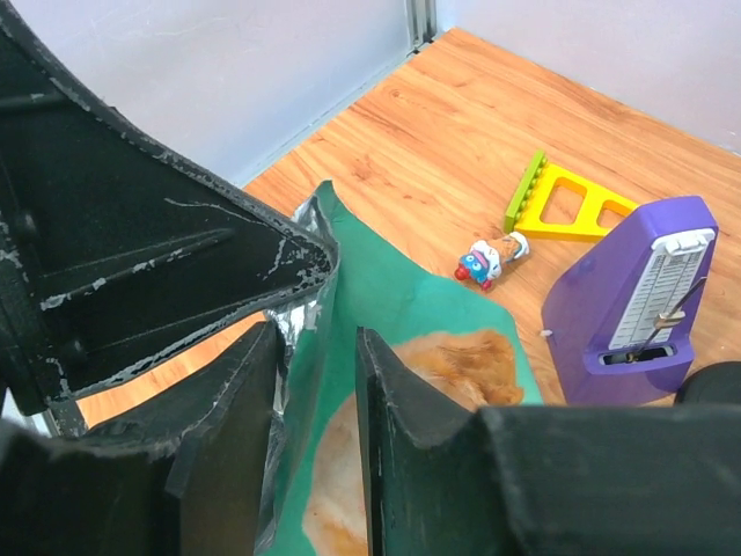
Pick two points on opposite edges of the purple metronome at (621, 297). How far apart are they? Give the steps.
Real size ≈ 10.6 cm
Edge pixels: (554, 284), (696, 312)
Apparent size = √((696 - 554)² + (312 - 284)²) = 145 px
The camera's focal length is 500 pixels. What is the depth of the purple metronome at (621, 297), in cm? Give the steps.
Depth = focal length · real size / apparent size = 500 · 10.6 / 145 = 36.6 cm
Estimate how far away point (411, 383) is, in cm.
9.7
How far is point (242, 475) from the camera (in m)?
0.100
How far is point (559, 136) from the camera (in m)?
0.589
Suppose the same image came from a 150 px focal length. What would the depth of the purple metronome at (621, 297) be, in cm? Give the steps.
Depth = focal length · real size / apparent size = 150 · 10.6 / 145 = 11.0 cm
